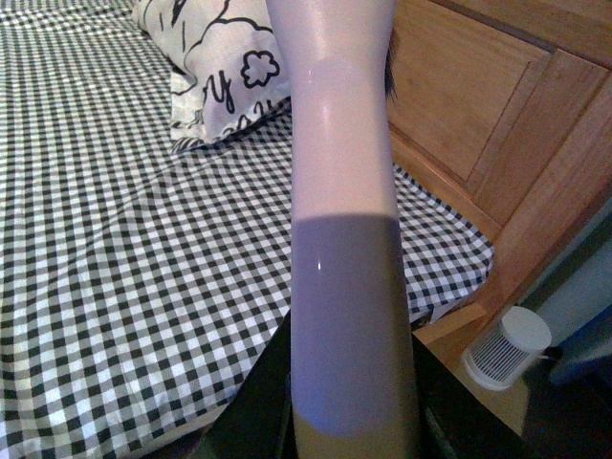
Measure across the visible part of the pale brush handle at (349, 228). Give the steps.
True span ≈ 2.3 cm
Endpoints: (291, 232), (399, 225)
Span in pixels = sqrt((399 - 291)^2 + (232 - 225)^2) = 108 px
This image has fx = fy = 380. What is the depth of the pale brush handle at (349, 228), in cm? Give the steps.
Depth = focal length * true span / span in pixels = 380 * 2.3 / 108 = 8.1 cm
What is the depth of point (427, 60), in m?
0.581
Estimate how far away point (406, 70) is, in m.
0.619
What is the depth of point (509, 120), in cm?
50.0
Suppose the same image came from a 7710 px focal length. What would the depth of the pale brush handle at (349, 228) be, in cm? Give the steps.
Depth = focal length * true span / span in pixels = 7710 * 2.3 / 108 = 164.2 cm
